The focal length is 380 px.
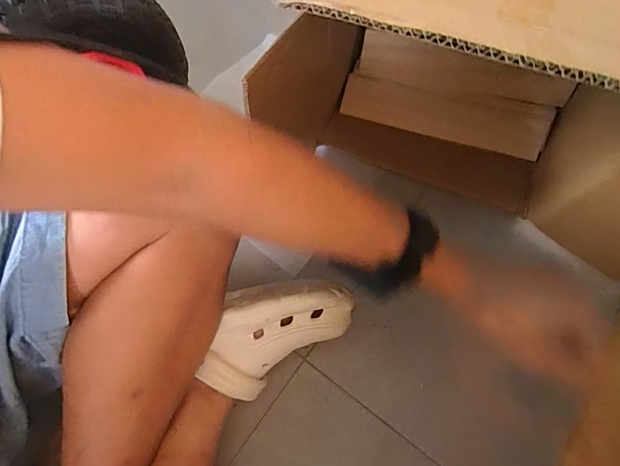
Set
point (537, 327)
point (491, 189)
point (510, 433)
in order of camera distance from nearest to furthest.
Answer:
point (537, 327) < point (510, 433) < point (491, 189)

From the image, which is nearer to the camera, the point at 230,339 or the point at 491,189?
the point at 230,339

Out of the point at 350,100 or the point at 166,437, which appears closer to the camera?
the point at 166,437

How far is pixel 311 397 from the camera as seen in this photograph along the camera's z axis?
46.1cm

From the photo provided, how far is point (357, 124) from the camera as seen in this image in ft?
1.927

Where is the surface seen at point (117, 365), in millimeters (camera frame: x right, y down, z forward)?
(-157, 108, 309)

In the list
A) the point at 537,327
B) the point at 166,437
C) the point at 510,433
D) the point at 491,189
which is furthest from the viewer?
the point at 491,189

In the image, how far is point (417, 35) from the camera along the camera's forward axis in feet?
0.713

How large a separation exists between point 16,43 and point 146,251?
0.179 m

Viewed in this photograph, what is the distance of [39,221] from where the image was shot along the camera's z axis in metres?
0.294

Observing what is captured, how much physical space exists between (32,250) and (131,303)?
3.24 inches

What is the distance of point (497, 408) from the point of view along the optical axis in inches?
17.26

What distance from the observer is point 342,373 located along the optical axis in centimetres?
47.0

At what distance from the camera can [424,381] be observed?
0.464 m

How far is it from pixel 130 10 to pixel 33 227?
0.268m

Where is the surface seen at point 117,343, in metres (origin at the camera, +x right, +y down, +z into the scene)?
(-0.156, 0.089, 0.306)

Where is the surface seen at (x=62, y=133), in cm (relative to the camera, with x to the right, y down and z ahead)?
(-11.3, -4.6, 17.3)

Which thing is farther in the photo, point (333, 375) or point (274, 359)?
point (333, 375)

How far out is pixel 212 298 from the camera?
14.06 inches

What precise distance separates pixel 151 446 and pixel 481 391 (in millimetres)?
364

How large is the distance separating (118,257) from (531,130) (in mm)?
568

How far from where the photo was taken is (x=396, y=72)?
56.0 centimetres

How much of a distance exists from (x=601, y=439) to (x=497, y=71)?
480 millimetres
